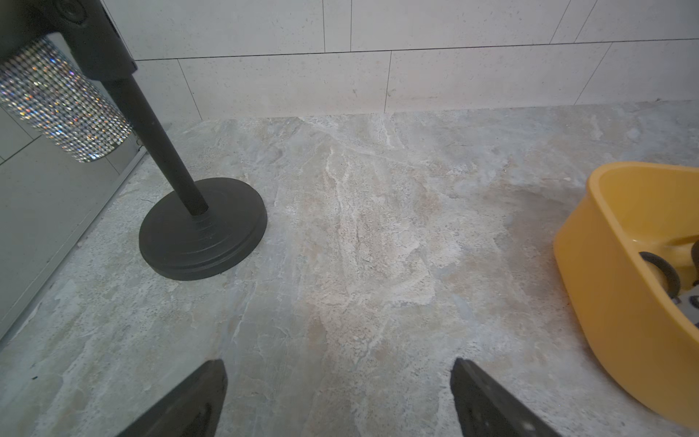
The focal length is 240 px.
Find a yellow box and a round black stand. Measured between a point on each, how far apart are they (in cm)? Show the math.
Yellow box: at (605, 276), depth ≈ 14.8 cm
Round black stand: at (190, 246), depth ≈ 19.6 cm
Gap in the image plane ≈ 28.1 cm
Depth gap = 19.6 - 14.8 = 4.8 cm
Straight-line distance = √(gap in the image plane² + depth gap²) = √(28.1² + 4.8²) = 28.5 cm
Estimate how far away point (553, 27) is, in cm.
34.5
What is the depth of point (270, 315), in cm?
17.8
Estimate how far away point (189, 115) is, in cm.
37.5
